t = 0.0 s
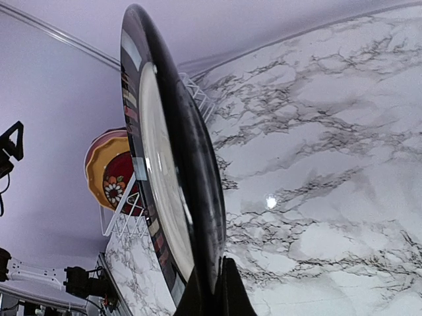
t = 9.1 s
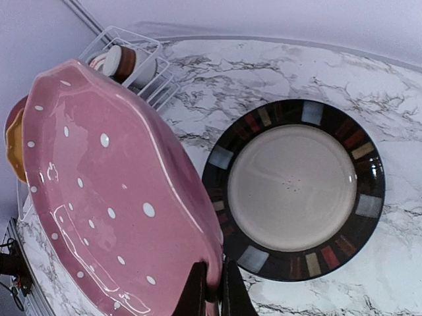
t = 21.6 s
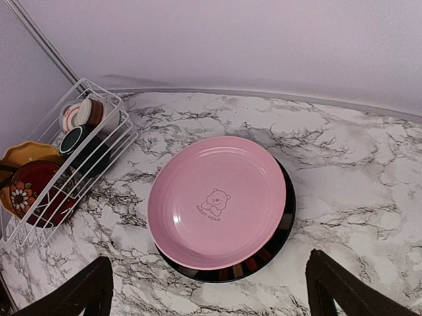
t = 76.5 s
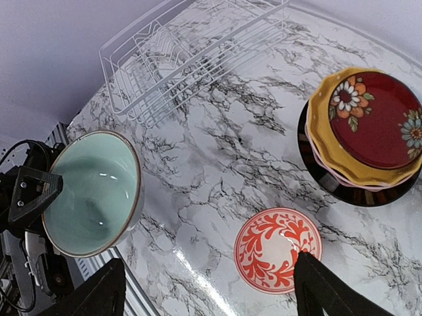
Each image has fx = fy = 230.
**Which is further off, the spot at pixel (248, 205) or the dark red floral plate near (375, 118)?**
The spot at pixel (248, 205) is the more distant one.

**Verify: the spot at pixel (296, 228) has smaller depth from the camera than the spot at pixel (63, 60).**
yes

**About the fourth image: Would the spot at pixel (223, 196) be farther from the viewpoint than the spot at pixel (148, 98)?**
no

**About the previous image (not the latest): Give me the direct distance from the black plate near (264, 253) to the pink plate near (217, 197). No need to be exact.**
Close to 10 centimetres.

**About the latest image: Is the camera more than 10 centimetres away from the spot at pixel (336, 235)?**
yes

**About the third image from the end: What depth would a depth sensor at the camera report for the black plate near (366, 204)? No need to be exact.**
About 20 centimetres.

